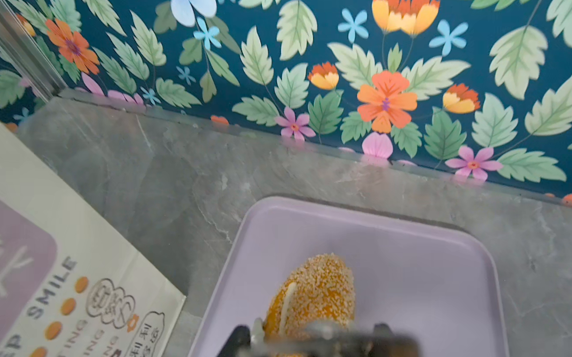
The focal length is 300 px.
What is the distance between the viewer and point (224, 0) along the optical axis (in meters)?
0.336

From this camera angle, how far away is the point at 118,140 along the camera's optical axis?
463 millimetres

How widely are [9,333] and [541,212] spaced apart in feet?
1.500

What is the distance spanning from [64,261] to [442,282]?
0.305 m

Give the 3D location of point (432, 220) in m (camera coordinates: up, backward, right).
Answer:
(-0.046, -0.333, 0.170)

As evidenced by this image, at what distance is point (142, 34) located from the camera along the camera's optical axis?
0.420 meters

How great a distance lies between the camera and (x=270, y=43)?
0.354m

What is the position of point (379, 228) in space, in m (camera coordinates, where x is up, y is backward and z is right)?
(-0.052, -0.331, 0.107)

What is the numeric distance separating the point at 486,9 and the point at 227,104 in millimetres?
338

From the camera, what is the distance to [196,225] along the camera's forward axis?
1.193 feet

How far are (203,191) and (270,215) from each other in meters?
0.097

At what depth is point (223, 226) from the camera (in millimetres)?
359

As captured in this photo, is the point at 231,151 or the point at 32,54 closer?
the point at 231,151

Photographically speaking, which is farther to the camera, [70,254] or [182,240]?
[182,240]

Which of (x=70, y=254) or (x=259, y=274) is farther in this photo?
(x=259, y=274)

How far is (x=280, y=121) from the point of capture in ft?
1.441

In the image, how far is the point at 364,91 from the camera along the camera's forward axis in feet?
1.151
